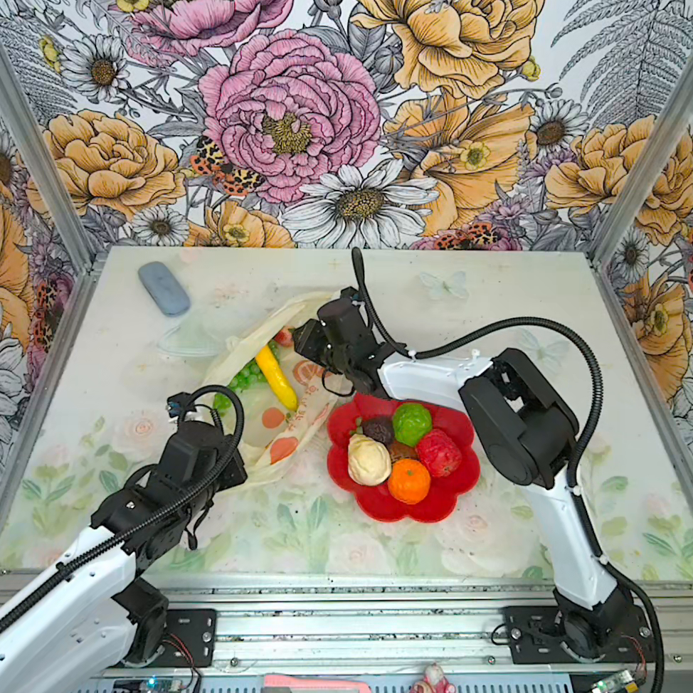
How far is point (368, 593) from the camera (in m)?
0.818
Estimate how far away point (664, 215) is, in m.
1.052
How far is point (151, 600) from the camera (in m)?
0.667
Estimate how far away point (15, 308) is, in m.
1.009
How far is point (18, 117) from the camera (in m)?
0.973
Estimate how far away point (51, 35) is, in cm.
90.0
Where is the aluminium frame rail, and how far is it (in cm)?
(376, 621), 78.8 cm
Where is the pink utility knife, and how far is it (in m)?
(279, 689), 0.707 m
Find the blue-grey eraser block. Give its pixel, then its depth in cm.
(162, 287), 113.6 cm
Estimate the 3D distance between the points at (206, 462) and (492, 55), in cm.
80.8
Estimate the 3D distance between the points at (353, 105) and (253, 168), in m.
0.241
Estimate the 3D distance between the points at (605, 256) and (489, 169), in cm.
38.5
